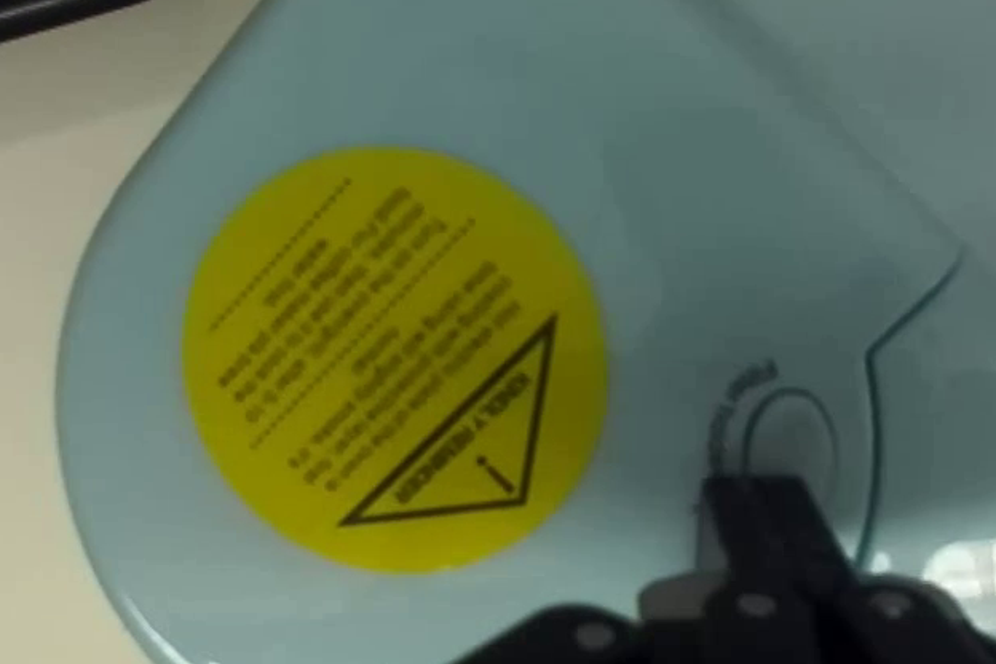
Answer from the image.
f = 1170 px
Edge to edge, the yellow label spans 2.6 in.
In camera coordinates, the button has a depth of 6.9 in.
